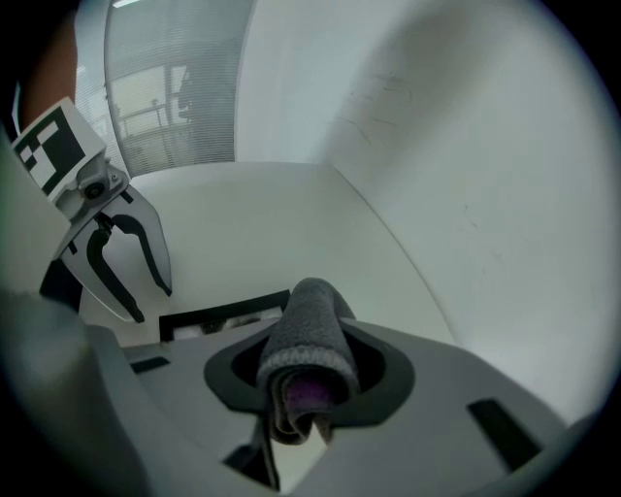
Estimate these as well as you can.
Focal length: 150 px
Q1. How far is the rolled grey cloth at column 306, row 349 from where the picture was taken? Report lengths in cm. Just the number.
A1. 5.0

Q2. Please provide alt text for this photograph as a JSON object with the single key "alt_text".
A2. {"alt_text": "Fisheye view of a gripper holding a rolled grey cloth above a white surface, with a second gripper bearing a black-and-white marker at the left."}

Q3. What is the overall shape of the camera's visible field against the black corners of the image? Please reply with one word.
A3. Circular

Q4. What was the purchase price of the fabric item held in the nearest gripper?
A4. Cannot be determined.

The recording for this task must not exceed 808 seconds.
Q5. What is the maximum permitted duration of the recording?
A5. The recording may last at most 808 seconds.

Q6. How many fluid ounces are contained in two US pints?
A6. Two US pints contain 32 US fluid ounces.

